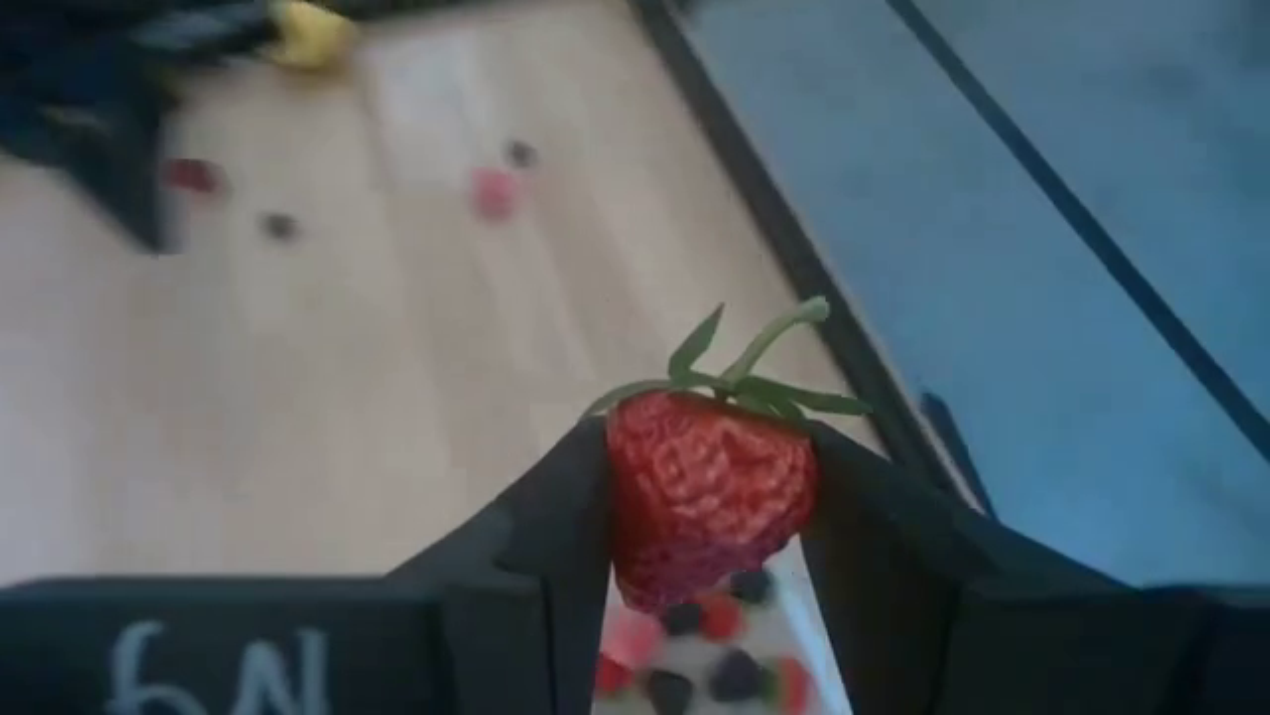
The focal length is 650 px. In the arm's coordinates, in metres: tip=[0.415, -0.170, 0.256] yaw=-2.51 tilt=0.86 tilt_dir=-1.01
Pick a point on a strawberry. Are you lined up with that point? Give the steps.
Strawberry: at (707, 487)
Going straight down, the gripper lands at: (696, 465)
Offset right in the image ≈ -0.003 m
Offset up in the image ≈ -0.010 m
Image right, in the arm's axes = (cos(yaw), sin(yaw)) = (cos(-2.51), sin(-2.51)) = (-0.807, -0.590)
Image up, in the arm's axes = (-sin(yaw), cos(yaw)) = (0.590, -0.807)
Move = offset right × image right + offset up × image up = -0.003 × (-0.807, -0.590) + (-0.010) × (0.590, -0.807) = (-0.003, 0.010) m
Target = tip + move = (0.415, -0.170) + (-0.003, 0.010) = (0.412, -0.160) m
Length of the move = √((-0.003)² + 0.010²) = 0.010 m
Lined up (within 0.02 m)? 0.010 < 0.02, so yes
